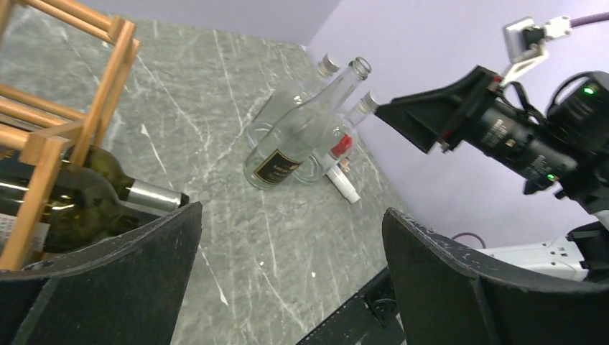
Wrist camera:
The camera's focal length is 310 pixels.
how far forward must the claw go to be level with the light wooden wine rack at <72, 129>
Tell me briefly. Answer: 10.7 centimetres or so.
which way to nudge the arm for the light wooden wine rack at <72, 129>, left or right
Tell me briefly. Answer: Left for the light wooden wine rack at <72, 129>.
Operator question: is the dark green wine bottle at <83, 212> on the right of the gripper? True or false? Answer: false
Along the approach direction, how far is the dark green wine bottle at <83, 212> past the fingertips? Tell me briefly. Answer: Around 5.1 centimetres to go.
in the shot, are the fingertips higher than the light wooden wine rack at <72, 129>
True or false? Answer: False.
